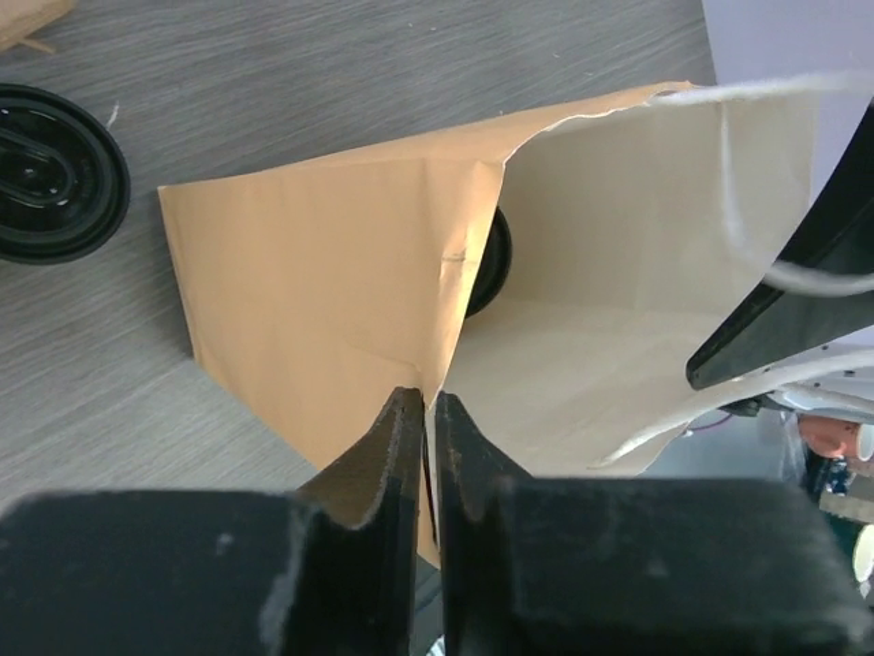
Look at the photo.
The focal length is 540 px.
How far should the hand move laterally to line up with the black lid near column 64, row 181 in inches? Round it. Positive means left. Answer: +7
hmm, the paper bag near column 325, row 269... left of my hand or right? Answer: left
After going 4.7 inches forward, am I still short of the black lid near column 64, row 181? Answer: yes
